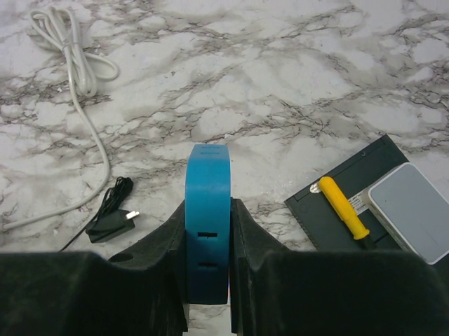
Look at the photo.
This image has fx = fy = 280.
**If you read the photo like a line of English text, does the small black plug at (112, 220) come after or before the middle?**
before

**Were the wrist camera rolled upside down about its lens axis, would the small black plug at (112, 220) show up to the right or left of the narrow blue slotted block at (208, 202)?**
right

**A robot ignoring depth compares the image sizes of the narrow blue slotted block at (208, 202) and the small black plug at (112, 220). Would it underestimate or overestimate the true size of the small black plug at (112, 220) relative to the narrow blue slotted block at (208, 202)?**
underestimate

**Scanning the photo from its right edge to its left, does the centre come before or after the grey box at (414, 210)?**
after

